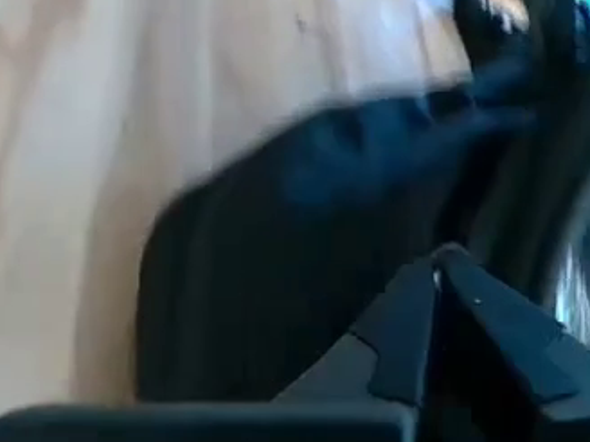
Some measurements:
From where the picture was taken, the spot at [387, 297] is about 0.08 meters away.
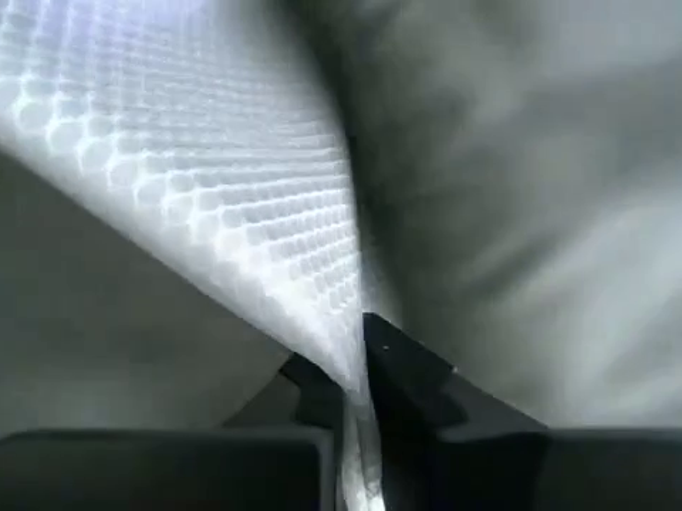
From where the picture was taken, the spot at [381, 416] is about 0.08 meters away.
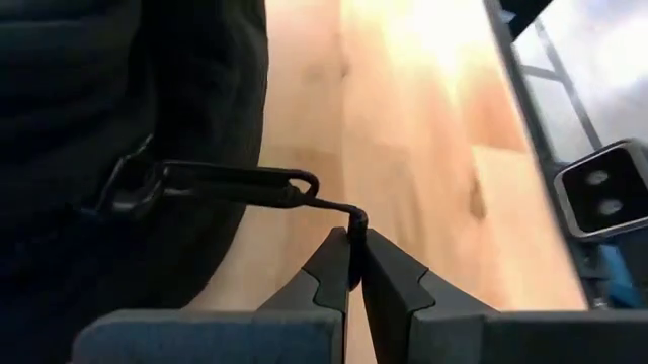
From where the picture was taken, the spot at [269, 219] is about 0.16 meters away.
